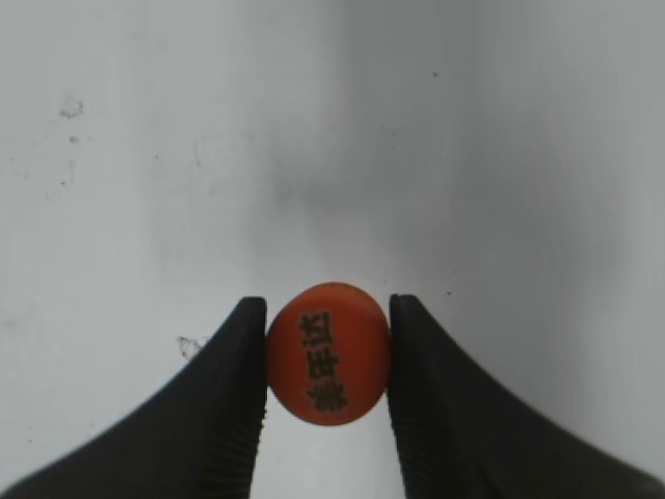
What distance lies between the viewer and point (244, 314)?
106 mm

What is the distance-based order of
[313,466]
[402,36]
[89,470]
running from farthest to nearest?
[313,466], [402,36], [89,470]

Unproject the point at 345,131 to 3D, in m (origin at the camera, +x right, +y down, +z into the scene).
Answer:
(0.003, -0.030, 0.152)

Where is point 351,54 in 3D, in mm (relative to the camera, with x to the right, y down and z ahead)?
(5, -51, 149)

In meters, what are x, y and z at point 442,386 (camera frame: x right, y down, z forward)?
(0.017, 0.025, 0.081)

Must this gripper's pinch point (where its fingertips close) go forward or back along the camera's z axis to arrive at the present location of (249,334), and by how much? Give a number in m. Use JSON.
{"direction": "back", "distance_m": 0.023}

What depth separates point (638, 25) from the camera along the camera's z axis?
14.3 centimetres

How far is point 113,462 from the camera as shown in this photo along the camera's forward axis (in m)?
0.062

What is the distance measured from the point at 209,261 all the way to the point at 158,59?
6.2 centimetres

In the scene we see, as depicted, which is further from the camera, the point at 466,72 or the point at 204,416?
the point at 466,72

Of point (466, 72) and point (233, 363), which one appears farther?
point (466, 72)

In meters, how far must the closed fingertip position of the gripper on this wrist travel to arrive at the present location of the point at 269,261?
0.045

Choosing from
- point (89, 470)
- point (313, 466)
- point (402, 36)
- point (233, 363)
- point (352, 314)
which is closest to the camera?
point (89, 470)

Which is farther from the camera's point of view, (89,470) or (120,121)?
(120,121)

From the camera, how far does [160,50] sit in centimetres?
15.1

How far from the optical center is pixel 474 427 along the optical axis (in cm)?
7.0

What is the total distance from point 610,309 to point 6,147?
19.1 centimetres

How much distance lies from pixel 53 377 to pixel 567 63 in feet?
0.612

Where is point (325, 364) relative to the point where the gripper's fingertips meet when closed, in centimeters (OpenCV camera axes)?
(-0.1, 0.4, -1.0)

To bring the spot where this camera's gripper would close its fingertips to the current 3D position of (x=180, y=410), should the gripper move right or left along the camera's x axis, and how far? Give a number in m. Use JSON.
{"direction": "left", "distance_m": 0.021}

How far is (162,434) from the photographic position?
69mm

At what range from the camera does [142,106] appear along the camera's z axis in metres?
0.154

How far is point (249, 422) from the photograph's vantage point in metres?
0.095

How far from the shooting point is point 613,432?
162mm

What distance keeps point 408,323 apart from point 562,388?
0.286 ft

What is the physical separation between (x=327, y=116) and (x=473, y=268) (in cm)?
6.4

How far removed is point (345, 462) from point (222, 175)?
0.101 meters
